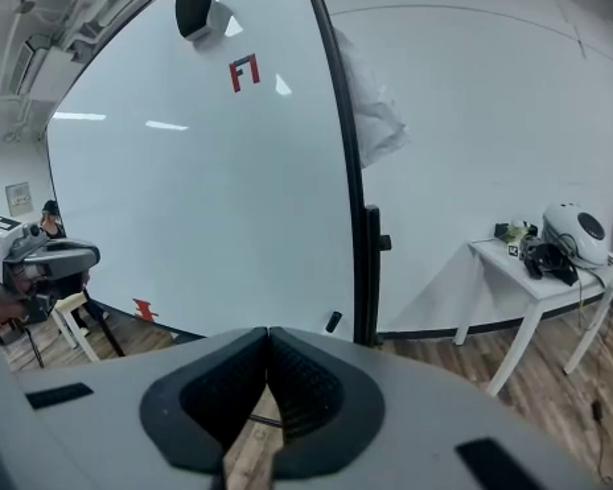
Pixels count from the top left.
Say which is more distant from the camera: the spot at x=221, y=315 or the spot at x=431, y=307.
A) the spot at x=431, y=307 B) the spot at x=221, y=315
A) the spot at x=431, y=307
what depth is the spot at x=345, y=93 at
A) 24.2 cm B) 46.4 cm
A) 24.2 cm
From where this photo was taken, how far away is the spot at x=260, y=128?
A) 28.0 cm B) 41.1 cm C) 60.4 cm D) 19.1 cm
A) 28.0 cm
Please tell me the depth of the spot at x=159, y=144 as seen from the camera.
A) 143.3 cm B) 308.7 cm C) 30.9 cm D) 66.5 cm
C) 30.9 cm
